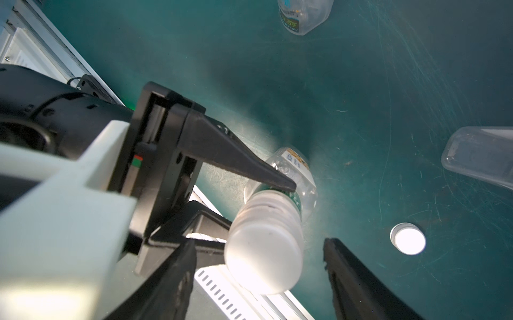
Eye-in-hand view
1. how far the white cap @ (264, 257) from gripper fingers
0.008 meters
